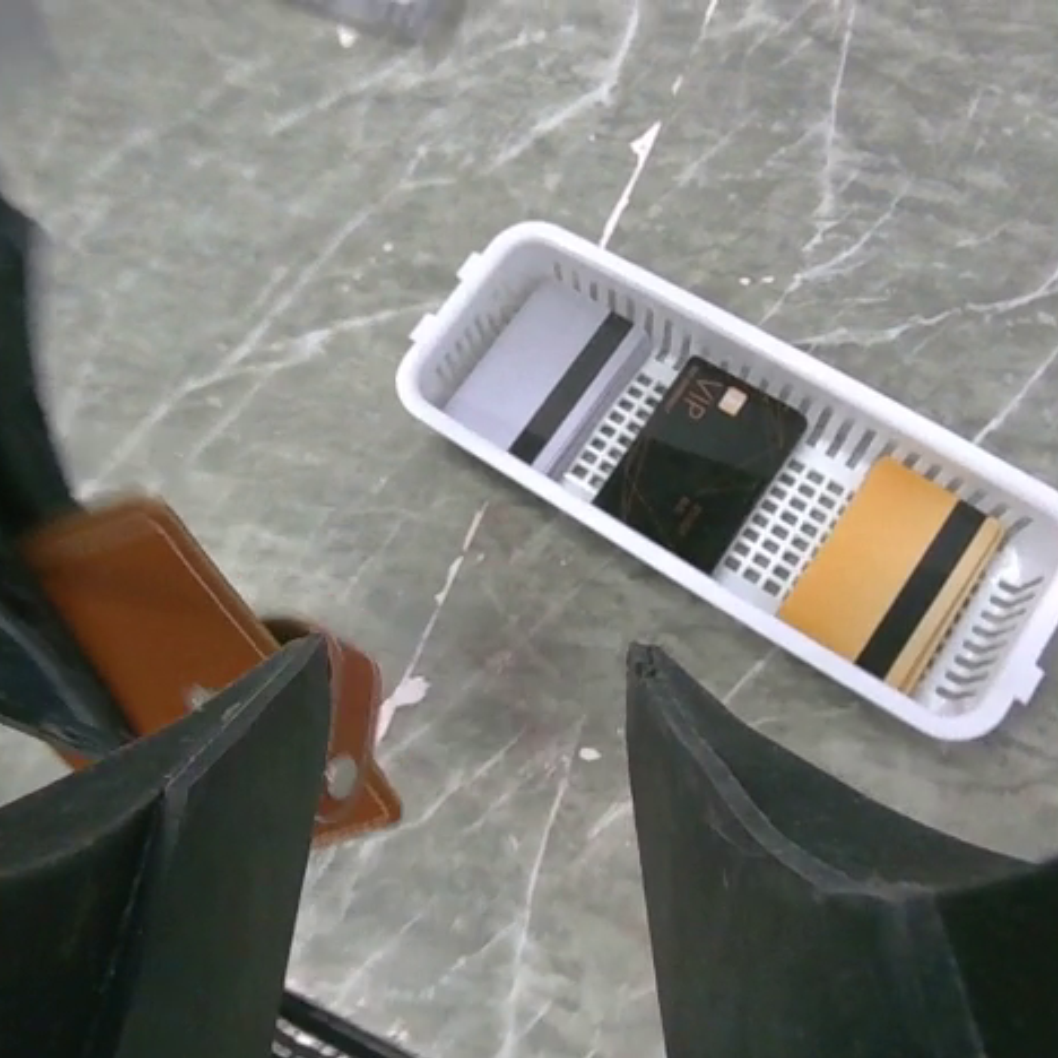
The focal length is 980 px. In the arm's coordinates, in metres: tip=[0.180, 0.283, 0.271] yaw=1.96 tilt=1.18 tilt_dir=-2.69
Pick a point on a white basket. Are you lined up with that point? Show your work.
White basket: pixel (986, 677)
Where the gripper would land if lowered straight down: (597, 778)
Error right in the picture ≈ 0.149 m
Error up in the picture ≈ 0.033 m
Picture right, in the arm's axes = (cos(yaw), sin(yaw)) = (cos(1.96), sin(1.96)) = (-0.379, 0.925)
Picture up, in the arm's axes = (-sin(yaw), cos(yaw)) = (-0.925, -0.379)
Move = error right × picture right + error up × picture up = 0.149 × (-0.379, 0.925) + 0.033 × (-0.925, -0.379) = (-0.087, 0.125) m
Goal = tip + move = (0.180, 0.283) + (-0.087, 0.125) = (0.093, 0.408) m
Distance to move = √((-0.087)² + 0.125²) = 0.152 m
Lined up (within 0.02 m)? 0.152 ≥ 0.02, so no
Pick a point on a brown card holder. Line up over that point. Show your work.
Brown card holder: pixel (175, 638)
Where the gripper would land if lowered straight down: (597, 778)
Error right in the picture ≈ -0.072 m
Error up in the picture ≈ 0.016 m
Picture right, in the arm's axes = (cos(yaw), sin(yaw)) = (cos(1.96), sin(1.96)) = (-0.379, 0.925)
Picture up, in the arm's axes = (-sin(yaw), cos(yaw)) = (-0.925, -0.379)
Move = error right × picture right + error up × picture up = -0.072 × (-0.379, 0.925) + 0.016 × (-0.925, -0.379) = (0.012, -0.073) m
Goal = tip + move = (0.180, 0.283) + (0.012, -0.073) = (0.192, 0.210) m
Distance to move = √(0.012² + (-0.073)²) = 0.074 m
Lined up to begin with (within 0.02 m)? 0.074 ≥ 0.02, so no
